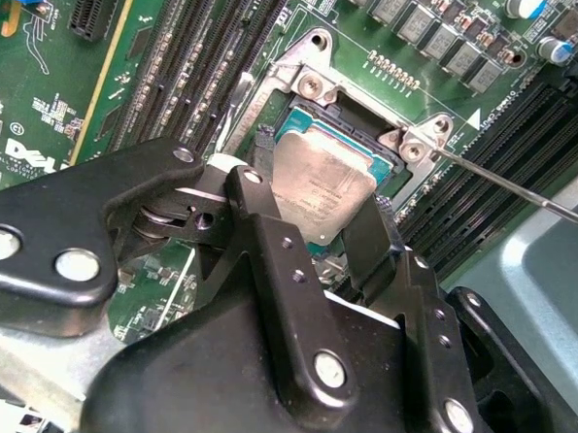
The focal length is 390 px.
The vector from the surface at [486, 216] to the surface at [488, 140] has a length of 3.7 centimetres.
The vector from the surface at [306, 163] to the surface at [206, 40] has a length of 5.4 centimetres.
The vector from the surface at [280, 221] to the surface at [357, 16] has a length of 7.9 centimetres.
